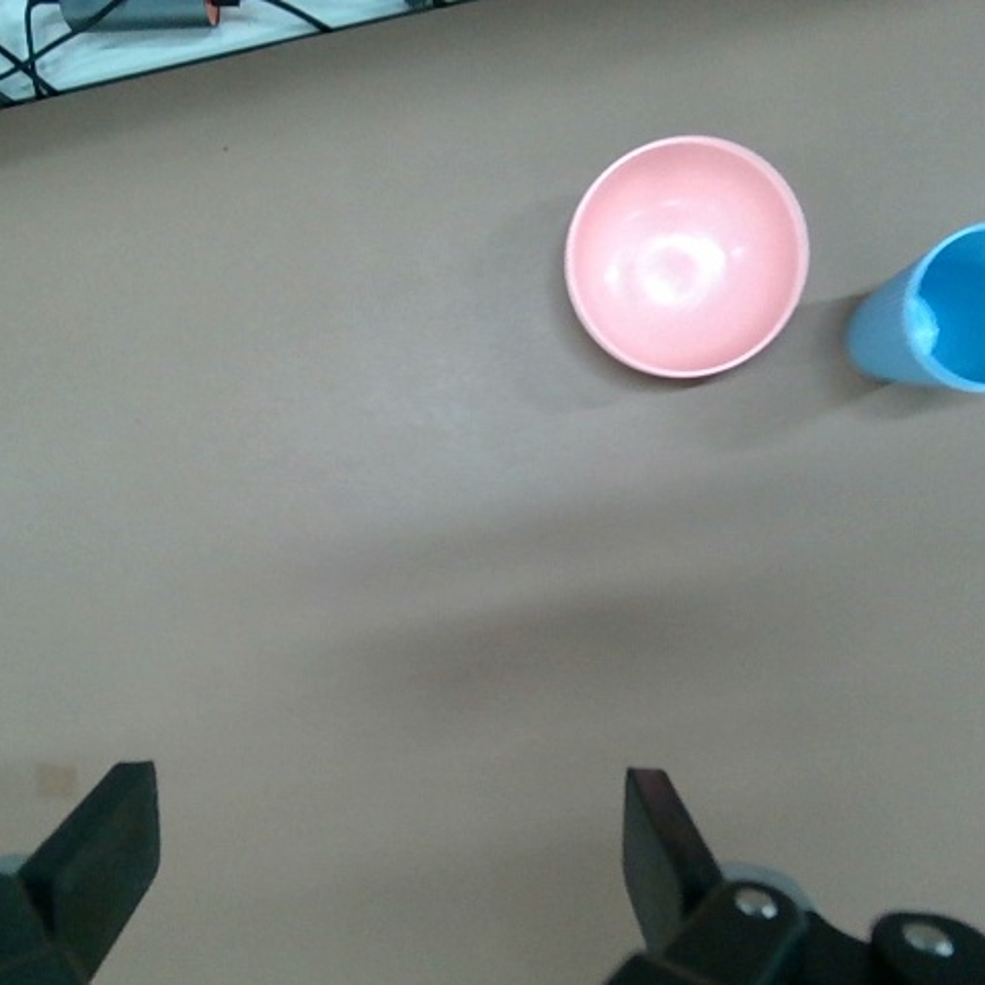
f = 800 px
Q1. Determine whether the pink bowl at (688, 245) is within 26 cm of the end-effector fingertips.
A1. No

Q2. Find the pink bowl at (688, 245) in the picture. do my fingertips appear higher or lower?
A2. Lower

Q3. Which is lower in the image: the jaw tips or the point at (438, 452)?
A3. The jaw tips

